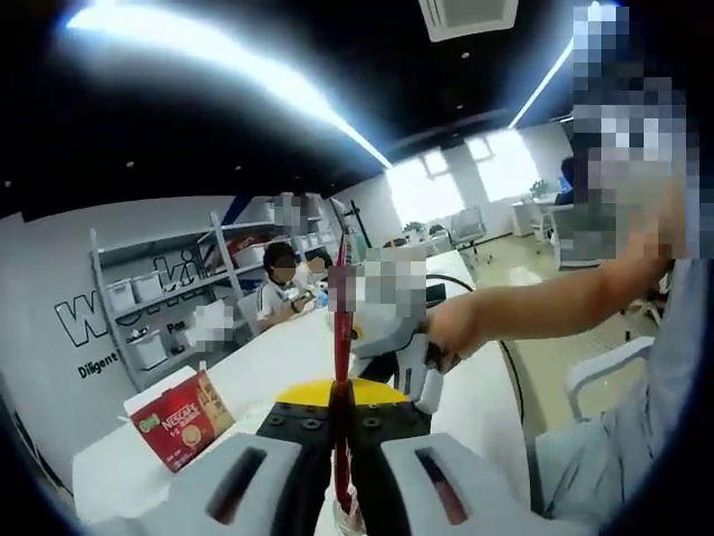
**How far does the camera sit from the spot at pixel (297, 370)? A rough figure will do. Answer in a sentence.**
Seen from the camera, the spot at pixel (297, 370) lies at a depth of 71 cm.

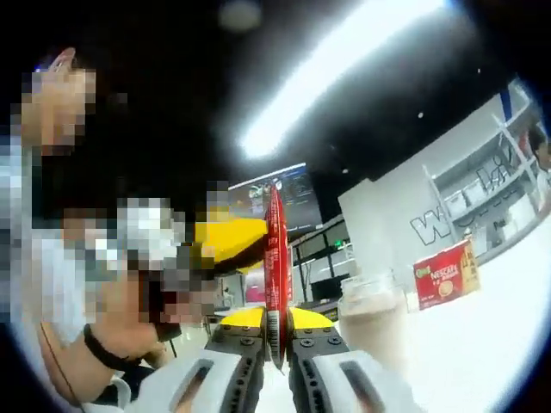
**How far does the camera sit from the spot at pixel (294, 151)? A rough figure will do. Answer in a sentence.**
Seen from the camera, the spot at pixel (294, 151) lies at a depth of 241 cm.

